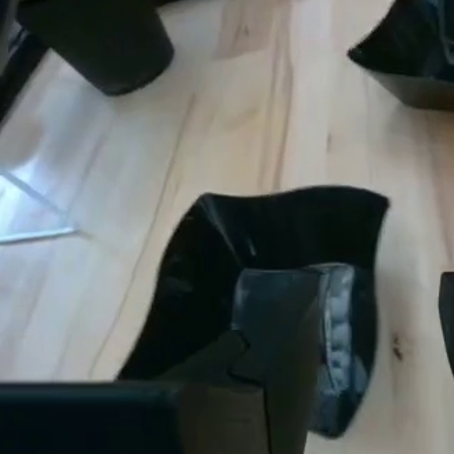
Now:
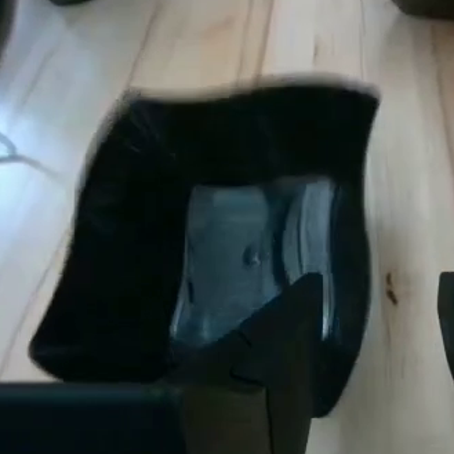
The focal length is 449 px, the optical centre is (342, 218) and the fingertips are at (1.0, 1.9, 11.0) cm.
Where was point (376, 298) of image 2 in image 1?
[384, 353]
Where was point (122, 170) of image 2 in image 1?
[189, 252]
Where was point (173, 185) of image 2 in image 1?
[227, 267]
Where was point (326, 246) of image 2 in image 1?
[346, 321]
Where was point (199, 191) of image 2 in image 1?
[246, 273]
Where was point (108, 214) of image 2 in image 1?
[177, 290]
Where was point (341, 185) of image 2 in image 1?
[358, 270]
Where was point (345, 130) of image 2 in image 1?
[362, 224]
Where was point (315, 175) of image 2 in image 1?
[338, 262]
